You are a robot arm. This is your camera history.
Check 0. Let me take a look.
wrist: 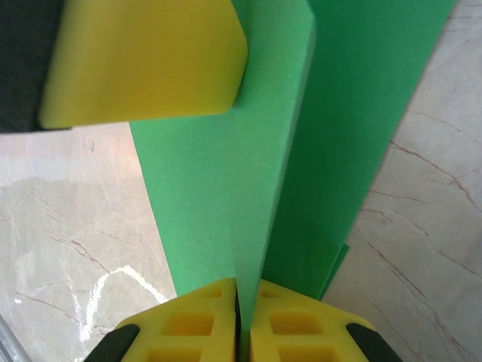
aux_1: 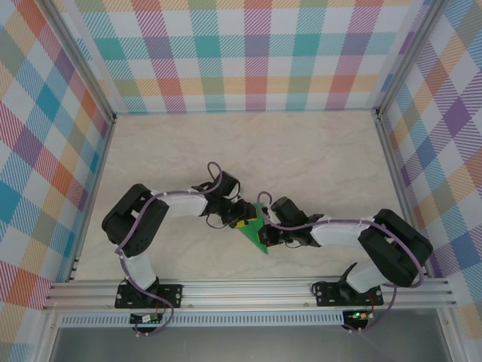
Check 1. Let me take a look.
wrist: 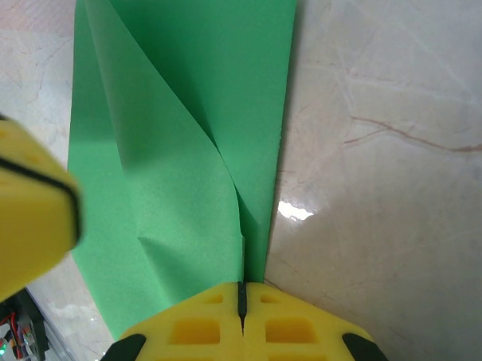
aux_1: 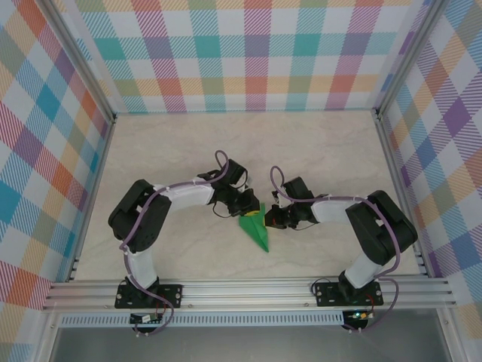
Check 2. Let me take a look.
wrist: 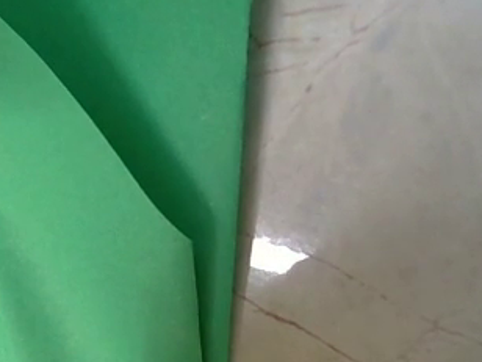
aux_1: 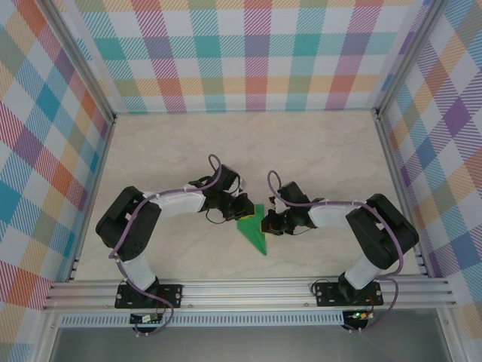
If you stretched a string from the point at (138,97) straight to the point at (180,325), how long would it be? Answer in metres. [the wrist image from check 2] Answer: About 0.028 m apart.
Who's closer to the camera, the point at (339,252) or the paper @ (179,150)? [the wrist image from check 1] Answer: Looks like the point at (339,252).
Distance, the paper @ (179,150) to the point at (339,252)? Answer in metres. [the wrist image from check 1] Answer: I'd say 0.053 m.
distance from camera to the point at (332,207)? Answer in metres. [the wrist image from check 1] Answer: Estimated at 0.069 m.
